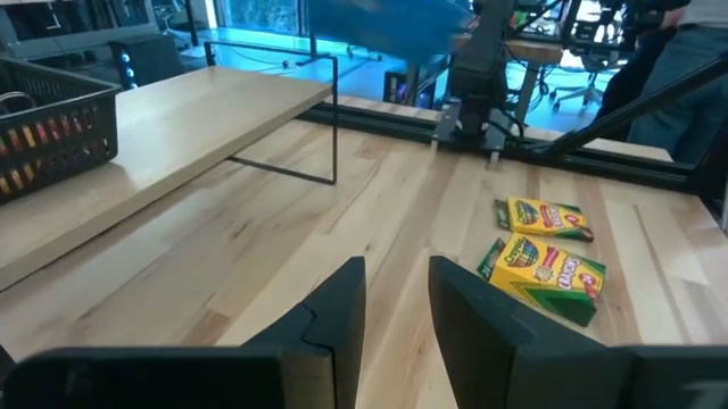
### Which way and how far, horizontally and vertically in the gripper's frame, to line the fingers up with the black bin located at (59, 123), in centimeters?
21.2 centimeters left, then 2.6 centimeters up.

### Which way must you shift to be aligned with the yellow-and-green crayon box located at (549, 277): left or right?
Right.

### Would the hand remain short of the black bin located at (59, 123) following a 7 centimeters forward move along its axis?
Yes.

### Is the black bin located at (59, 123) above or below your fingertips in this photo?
Above.

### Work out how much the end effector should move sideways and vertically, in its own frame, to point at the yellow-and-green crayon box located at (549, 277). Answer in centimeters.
17.0 centimeters right, then 13.2 centimeters down.

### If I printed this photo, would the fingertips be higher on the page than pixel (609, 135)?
No.

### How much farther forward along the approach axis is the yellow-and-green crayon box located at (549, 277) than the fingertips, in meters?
Around 0.219 meters.

